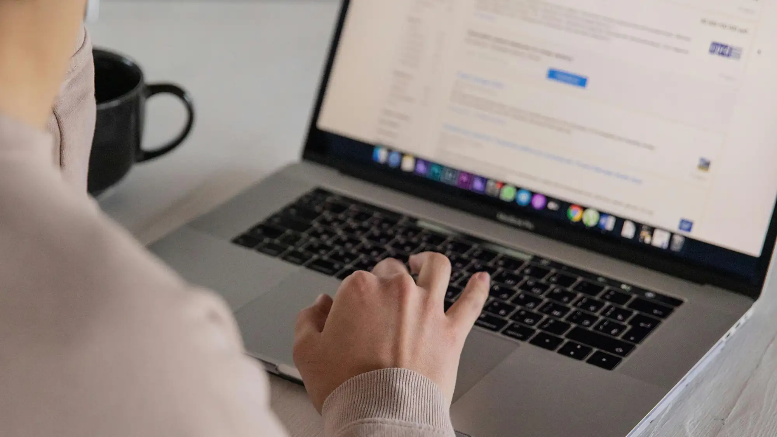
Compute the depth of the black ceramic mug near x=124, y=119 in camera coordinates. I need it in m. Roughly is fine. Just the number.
0.84

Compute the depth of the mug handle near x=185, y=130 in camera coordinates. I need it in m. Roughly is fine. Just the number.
0.91

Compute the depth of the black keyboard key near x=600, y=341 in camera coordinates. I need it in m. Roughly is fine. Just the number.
0.74

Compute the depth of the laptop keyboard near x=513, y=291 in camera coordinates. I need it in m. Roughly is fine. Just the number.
0.78

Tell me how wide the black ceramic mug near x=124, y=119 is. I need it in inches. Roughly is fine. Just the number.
3

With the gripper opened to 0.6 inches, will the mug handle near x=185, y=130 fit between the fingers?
no

